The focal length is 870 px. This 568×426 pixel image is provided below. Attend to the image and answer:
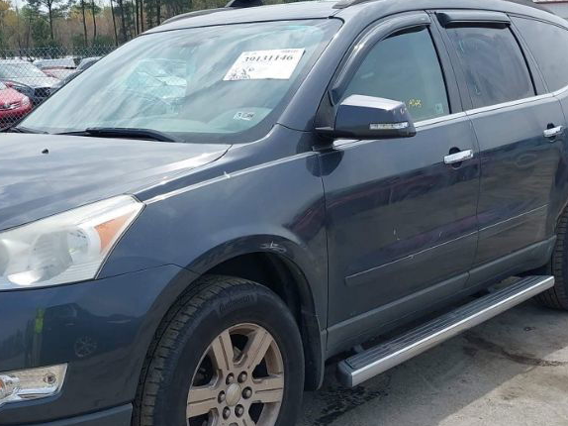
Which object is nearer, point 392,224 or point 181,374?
point 181,374

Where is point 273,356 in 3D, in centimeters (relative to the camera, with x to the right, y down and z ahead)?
(-4, 54, 327)

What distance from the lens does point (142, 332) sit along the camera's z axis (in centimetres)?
272

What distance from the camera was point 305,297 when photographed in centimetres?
342

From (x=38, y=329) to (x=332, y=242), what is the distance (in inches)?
52.3

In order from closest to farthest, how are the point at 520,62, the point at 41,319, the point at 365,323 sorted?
1. the point at 41,319
2. the point at 365,323
3. the point at 520,62

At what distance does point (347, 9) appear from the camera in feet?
13.1

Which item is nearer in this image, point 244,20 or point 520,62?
point 244,20

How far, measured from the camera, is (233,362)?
3098mm

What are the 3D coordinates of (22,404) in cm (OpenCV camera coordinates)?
(-80, 58, 258)

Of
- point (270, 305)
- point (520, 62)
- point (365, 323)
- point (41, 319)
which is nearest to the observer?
point (41, 319)

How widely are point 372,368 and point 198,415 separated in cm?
95

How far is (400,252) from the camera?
385 centimetres

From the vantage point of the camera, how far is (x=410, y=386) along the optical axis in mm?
4392

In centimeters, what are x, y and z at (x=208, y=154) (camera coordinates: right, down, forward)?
(-28, -22, 322)

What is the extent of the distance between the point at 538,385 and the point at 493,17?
6.46ft

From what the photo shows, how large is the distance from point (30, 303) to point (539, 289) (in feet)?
10.7

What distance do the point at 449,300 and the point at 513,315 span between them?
4.64ft

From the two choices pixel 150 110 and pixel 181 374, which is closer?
pixel 181 374

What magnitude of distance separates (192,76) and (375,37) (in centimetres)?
82

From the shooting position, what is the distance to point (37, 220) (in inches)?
108

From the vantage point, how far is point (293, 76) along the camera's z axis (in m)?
3.62

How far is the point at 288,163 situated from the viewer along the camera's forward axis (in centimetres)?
336
